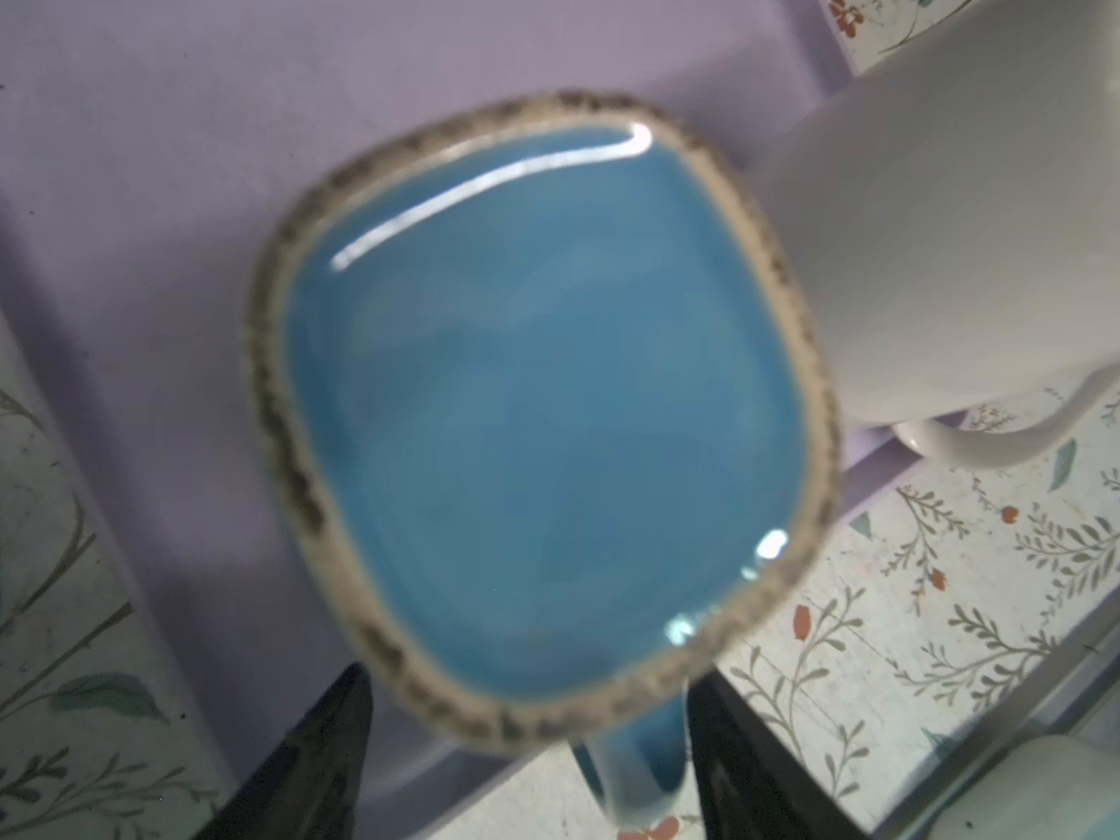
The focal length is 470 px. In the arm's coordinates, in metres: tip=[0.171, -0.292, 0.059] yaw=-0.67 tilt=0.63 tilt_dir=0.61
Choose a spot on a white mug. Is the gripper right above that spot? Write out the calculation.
White mug: pixel (983, 218)
Where the gripper would land: (491, 624)
Offset right in the picture ≈ 0.069 m
Offset up in the picture ≈ 0.079 m
Picture right, in the arm's axes = (cos(yaw), sin(yaw)) = (cos(-0.67), sin(-0.67)) = (0.784, -0.621)
Picture up, in the arm's axes = (-sin(yaw), cos(yaw)) = (0.621, 0.784)
Move = offset right × picture right + offset up × picture up = 0.069 × (0.784, -0.621) + 0.079 × (0.621, 0.784) = (0.103, 0.019) m
New position = tip + move = (0.171, -0.292) + (0.103, 0.019) = (0.274, -0.273) m
Distance to move = √(0.103² + 0.019²) = 0.105 m
Lined up (within 0.02 m)? 0.105 ≥ 0.02, so no
